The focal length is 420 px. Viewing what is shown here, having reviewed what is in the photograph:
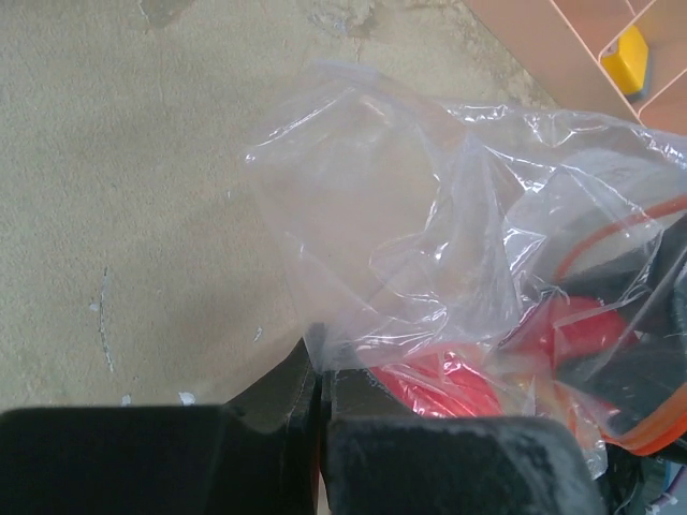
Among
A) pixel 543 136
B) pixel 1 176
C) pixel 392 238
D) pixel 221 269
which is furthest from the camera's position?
pixel 543 136

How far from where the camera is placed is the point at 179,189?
0.158m

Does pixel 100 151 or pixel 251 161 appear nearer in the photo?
pixel 100 151

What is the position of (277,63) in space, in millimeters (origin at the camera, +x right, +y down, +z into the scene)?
(-32, -87, 183)

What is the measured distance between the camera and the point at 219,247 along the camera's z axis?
0.549 feet

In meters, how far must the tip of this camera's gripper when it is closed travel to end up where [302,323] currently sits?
0.042

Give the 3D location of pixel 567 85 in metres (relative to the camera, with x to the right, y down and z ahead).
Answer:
(0.167, -0.134, 0.316)

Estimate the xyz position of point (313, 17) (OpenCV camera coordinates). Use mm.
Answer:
(-17, -115, 195)

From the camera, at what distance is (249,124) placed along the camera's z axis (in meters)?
0.175

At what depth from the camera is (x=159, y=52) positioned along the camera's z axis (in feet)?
0.503

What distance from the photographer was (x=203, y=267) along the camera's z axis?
163 mm

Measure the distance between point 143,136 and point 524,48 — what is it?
0.867 feet

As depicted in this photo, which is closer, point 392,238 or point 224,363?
point 224,363

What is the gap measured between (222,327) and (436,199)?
133 millimetres

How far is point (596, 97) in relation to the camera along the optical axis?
12.66 inches

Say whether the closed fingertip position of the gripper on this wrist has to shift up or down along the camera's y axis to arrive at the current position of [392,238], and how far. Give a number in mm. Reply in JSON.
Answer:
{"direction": "up", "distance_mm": 36}

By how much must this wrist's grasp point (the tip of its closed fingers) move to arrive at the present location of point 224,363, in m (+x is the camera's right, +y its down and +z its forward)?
(-0.042, 0.016, 0.020)

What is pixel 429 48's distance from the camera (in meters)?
0.245

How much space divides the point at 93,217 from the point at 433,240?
0.161 metres

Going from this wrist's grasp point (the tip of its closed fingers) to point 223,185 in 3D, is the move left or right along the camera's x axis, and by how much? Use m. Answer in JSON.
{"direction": "left", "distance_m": 0.042}

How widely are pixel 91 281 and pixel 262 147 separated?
3.25 inches

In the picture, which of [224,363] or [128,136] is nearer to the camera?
[128,136]

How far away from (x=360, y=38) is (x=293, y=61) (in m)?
0.046

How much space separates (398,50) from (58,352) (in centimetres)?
21.3

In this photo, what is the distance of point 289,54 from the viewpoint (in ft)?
0.614

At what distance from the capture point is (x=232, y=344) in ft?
0.558

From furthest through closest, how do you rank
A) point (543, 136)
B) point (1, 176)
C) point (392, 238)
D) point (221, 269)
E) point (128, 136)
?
point (543, 136) → point (392, 238) → point (221, 269) → point (128, 136) → point (1, 176)
